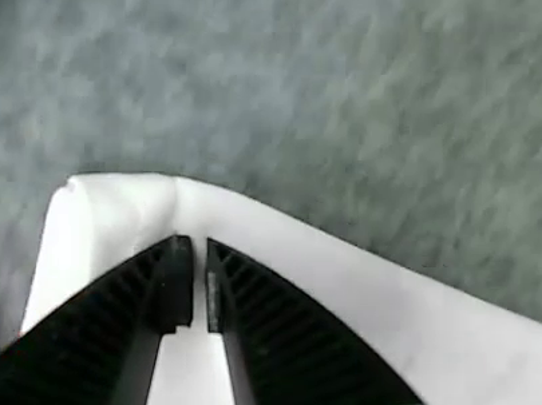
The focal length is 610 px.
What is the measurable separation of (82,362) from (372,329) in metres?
0.06

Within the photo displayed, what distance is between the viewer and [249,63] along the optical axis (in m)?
0.10

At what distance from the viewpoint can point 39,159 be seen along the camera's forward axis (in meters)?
0.10

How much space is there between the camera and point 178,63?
10.1 centimetres

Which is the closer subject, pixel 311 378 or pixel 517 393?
pixel 311 378

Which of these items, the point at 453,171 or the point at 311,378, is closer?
the point at 311,378

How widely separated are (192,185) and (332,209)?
0.03m

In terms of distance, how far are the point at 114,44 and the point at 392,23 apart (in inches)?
1.88

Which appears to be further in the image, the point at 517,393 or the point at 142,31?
the point at 517,393

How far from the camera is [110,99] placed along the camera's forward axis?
0.10 m

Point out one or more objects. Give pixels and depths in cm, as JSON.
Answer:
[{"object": "bunched white cloth", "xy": [403, 336], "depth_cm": 12.9}]

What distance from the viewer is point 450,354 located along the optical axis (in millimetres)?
131

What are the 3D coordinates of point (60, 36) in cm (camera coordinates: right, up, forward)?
(-3.5, 2.7, 9.6)

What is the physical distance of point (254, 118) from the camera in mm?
106

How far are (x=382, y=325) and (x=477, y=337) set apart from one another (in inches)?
0.77

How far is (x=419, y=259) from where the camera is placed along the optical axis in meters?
0.12

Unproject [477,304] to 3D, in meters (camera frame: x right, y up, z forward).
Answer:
(0.040, -0.020, 0.127)

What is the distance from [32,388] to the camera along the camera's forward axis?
0.08 meters
